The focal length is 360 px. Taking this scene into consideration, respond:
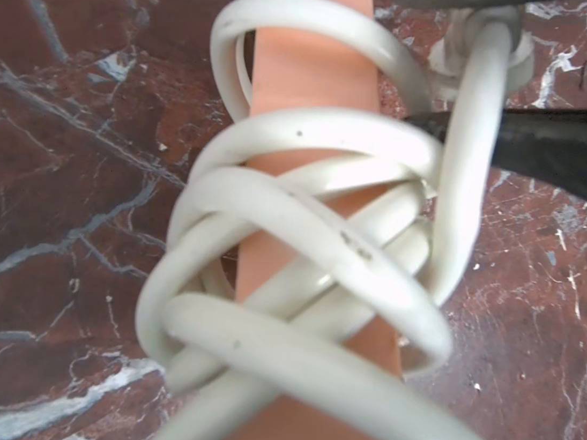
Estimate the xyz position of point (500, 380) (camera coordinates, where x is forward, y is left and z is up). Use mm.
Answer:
(193, -112, -80)

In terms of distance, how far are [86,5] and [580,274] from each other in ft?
0.895

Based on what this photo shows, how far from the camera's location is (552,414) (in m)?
0.203

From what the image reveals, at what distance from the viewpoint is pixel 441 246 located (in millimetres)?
67

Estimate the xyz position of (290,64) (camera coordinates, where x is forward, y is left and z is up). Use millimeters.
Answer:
(82, 0, 34)

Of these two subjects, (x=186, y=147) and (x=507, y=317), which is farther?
(x=507, y=317)

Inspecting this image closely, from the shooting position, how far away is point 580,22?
0.184 metres

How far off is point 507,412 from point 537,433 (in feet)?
0.084

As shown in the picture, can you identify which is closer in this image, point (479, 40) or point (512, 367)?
point (479, 40)

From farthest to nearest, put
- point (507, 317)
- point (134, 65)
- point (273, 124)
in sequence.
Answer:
point (507, 317) → point (134, 65) → point (273, 124)

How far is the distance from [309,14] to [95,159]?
0.103 meters

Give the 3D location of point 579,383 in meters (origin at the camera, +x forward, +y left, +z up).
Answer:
(0.206, -0.166, -0.089)

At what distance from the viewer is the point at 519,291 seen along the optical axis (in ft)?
0.625

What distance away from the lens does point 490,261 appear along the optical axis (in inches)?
7.27

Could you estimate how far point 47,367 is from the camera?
14.5 cm

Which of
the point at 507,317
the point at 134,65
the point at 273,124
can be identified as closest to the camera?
the point at 273,124

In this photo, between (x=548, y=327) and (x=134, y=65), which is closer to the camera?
(x=134, y=65)

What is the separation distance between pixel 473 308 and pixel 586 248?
0.082 metres

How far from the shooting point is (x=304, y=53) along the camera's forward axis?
0.272 ft

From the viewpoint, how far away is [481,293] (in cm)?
18.5

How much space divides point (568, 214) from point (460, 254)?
17.8cm

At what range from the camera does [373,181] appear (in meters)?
0.068

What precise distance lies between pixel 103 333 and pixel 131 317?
0.011 metres
